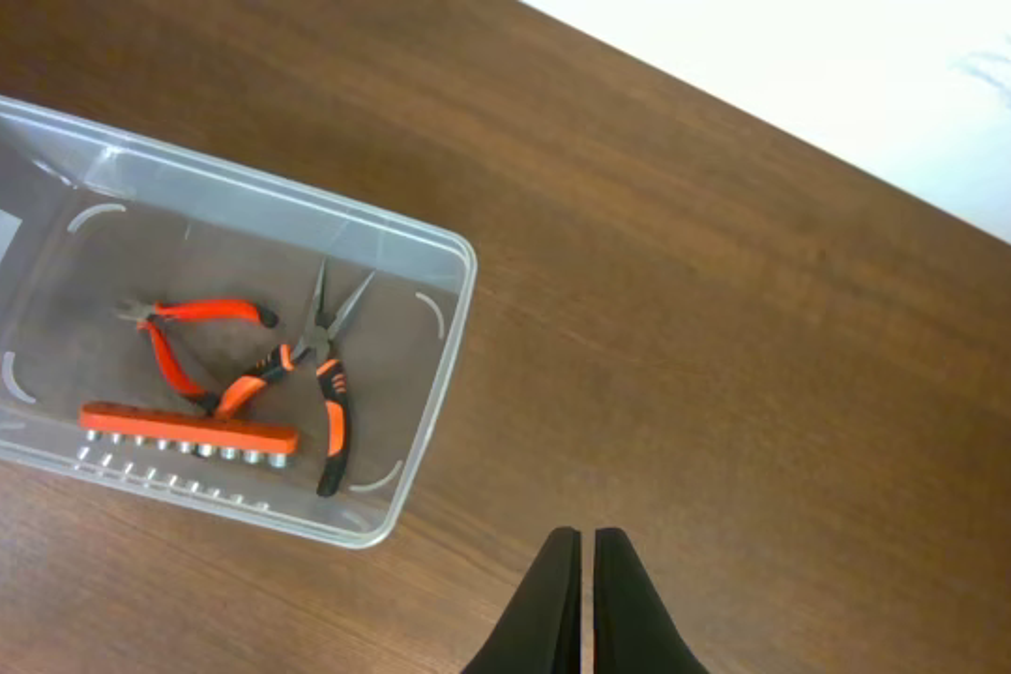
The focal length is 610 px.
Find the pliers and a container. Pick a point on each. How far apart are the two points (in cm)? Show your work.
Pliers: at (321, 328), depth ≈ 43.6 cm
Container: at (126, 218), depth ≈ 43.6 cm
Gap in the image plane ≈ 16.3 cm
Depth gap = 43.6 - 43.6 = 0.0 cm
Distance = √(gap in the image plane² + depth gap²) = √(16.3² + 0.0²) = 16.3 cm
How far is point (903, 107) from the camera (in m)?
0.449
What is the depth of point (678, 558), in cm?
43.8
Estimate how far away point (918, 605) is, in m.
0.455
